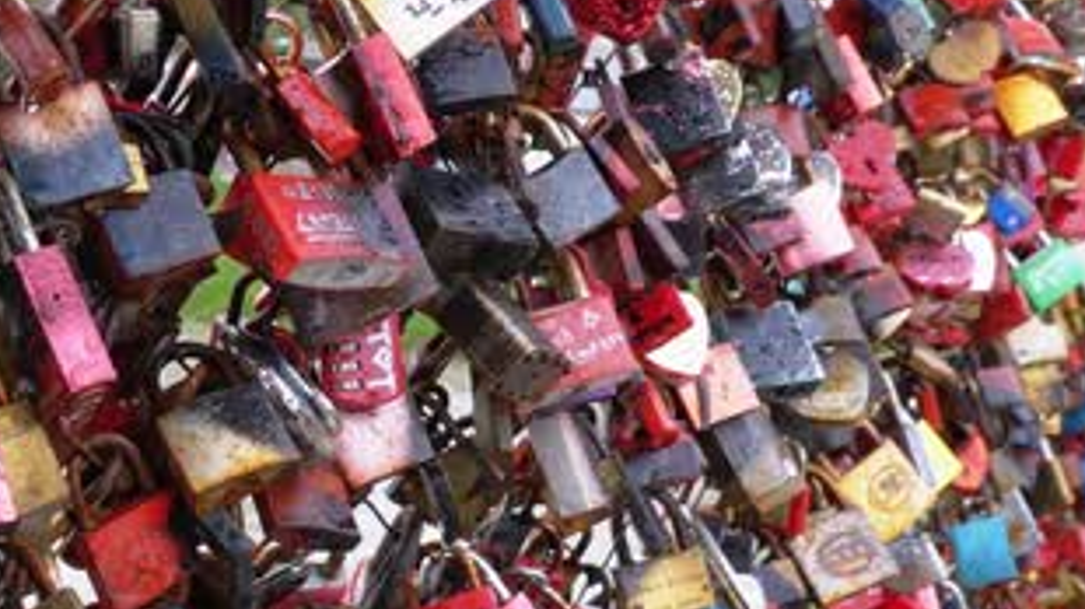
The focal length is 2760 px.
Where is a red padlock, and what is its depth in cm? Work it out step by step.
Pixel: (124, 526)
Edge pixels: (99, 435), (145, 607)
Size in pixels = √((145 - 99)² + (607 - 435)²) = 178 px
Physical size ≈ 4.7 cm
Depth = focal length · physical size / size in pixels = 2760 · 4.7 / 178 = 72.9 cm
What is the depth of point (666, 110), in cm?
91.0
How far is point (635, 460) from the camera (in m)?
0.942
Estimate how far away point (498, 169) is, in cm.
84.6
